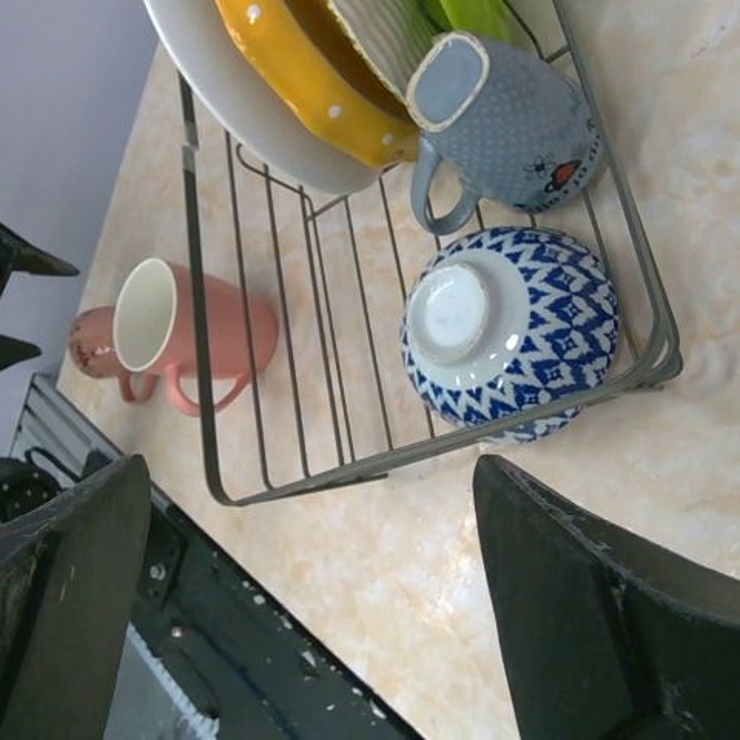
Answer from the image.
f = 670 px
Between the grey-blue mug seen at (500, 108) and the image centre, which has the smaller pixel x-coordinate, the object or the centre?
the centre
In a 180-degree rotated copy of this photo, is the gripper to the right of the patterned pink mug seen at (154, 301)?
no
If every pixel's x were replaced by width minus x, which side would the blue-white patterned bowl seen at (509, 319) land on, left or right?
left
Moving straight at a fixed speed, which of the grey-blue mug seen at (500, 108) or the patterned pink mug seen at (154, 301) would take the camera fewer seconds to touch?
the grey-blue mug
After the wrist spins the camera half a turn around its viewing axis, where would the patterned pink mug seen at (154, 301) be relative to the grey-blue mug seen at (500, 108): left or right?
right
